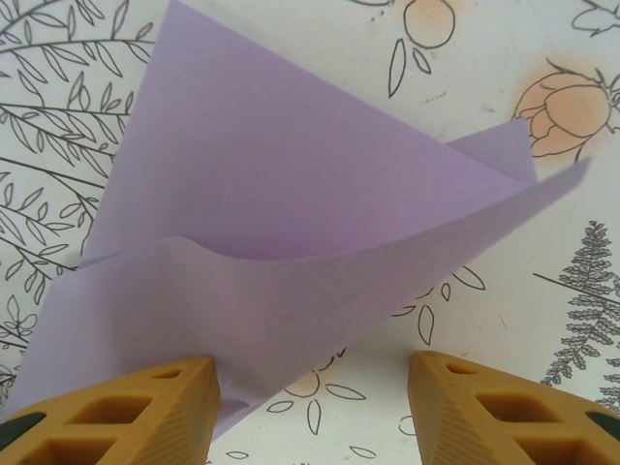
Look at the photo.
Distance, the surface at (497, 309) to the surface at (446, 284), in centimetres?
It comes to 1.4 cm.
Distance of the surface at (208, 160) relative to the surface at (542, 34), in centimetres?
They're about 6.6 cm apart.
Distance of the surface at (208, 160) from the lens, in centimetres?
The camera is 7.4 cm from the surface at (208, 160).
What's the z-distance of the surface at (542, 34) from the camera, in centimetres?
Approximately 6.9 cm.
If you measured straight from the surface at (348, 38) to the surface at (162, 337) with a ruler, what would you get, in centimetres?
Roughly 7.4 cm.
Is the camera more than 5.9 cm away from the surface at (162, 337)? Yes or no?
yes
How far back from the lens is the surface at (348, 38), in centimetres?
Approximately 6.9 cm.
